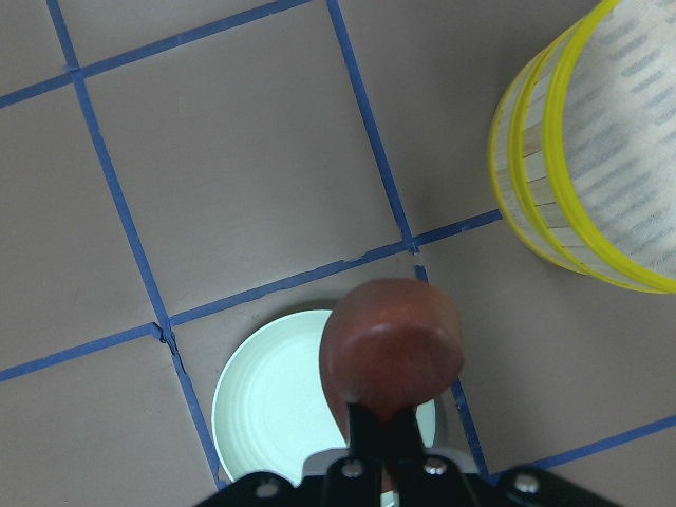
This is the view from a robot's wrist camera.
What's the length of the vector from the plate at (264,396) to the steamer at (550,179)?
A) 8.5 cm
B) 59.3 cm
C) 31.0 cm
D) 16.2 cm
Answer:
C
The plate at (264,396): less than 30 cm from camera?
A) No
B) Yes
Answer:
A
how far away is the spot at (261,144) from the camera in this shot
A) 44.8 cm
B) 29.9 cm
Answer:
A
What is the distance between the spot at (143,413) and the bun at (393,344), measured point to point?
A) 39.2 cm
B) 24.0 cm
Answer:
A
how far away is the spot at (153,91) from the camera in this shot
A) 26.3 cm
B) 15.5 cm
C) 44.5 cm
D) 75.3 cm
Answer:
C
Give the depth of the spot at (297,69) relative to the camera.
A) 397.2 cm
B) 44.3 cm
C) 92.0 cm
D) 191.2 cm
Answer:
B
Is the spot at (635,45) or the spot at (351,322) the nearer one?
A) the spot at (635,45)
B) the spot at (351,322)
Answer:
B
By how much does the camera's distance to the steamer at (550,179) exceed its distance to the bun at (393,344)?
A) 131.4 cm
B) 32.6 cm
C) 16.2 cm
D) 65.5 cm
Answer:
C
